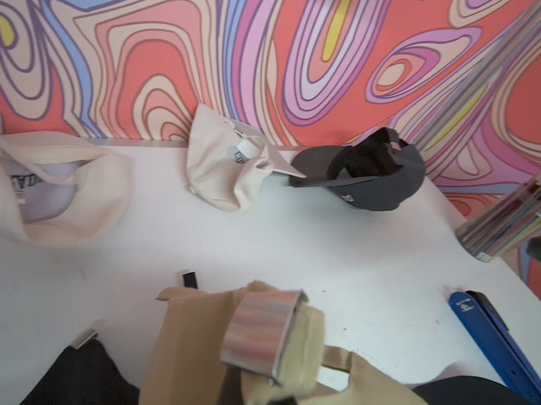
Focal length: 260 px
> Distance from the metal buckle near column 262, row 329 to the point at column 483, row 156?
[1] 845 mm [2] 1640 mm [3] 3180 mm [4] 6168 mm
1
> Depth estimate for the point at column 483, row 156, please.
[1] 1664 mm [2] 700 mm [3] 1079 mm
2
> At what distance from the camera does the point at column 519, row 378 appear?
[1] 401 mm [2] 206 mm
1
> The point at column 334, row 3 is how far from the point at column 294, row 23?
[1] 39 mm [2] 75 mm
2
